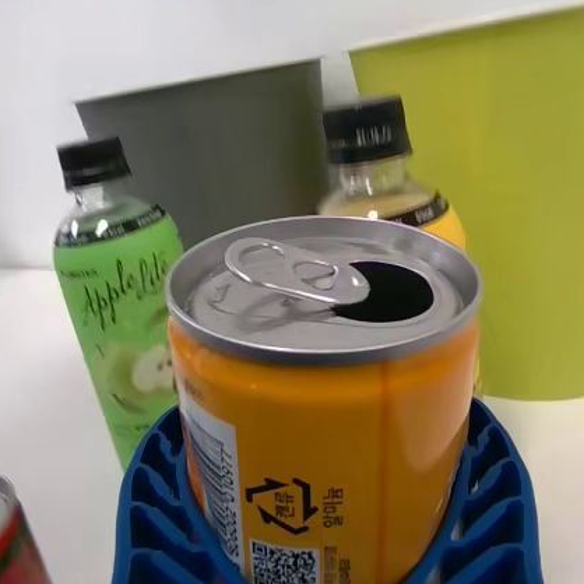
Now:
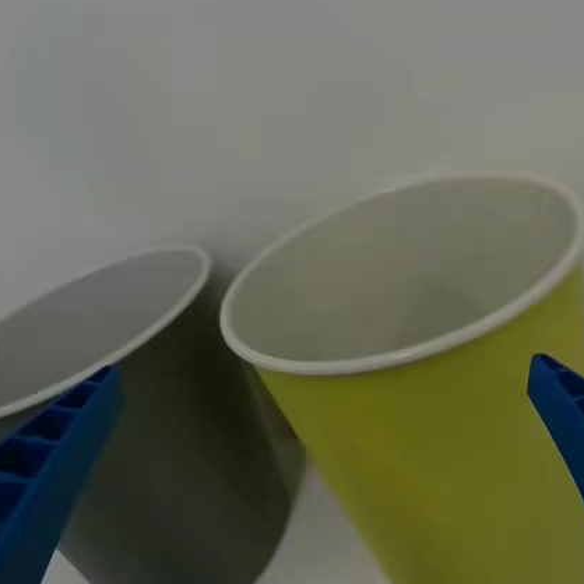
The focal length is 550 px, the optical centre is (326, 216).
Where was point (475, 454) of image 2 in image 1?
[552, 154]
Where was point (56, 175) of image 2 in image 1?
out of view
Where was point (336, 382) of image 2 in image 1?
[447, 46]
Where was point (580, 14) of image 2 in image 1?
out of view
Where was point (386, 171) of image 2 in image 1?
[499, 2]
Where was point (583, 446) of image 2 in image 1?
on the gripper
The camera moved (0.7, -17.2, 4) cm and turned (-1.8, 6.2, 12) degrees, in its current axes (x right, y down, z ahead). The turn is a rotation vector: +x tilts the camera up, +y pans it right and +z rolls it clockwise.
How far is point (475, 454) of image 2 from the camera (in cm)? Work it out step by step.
Match in image 1: (552, 154)
Lens distortion: small
Corrected for the turn = (552, 154) rotated by (1.8, -6.2, -12) degrees = (468, 101)
Parallax in y = 101 - 454 = -353 px
Pixels from centre = 101 - 216 = -115 px
Depth = (focal length * move down - pixels from centre * move ahead) / parallax = (550 * (-17.2) - (-115) * 4) / (-353) = (-9460 - (-460)) / (-353) = -9000 / (-353) = 25.5 cm
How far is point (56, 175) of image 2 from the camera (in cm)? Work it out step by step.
Match in image 1: out of view, so can't triangulate
Depth by eye ~ 47.7 cm
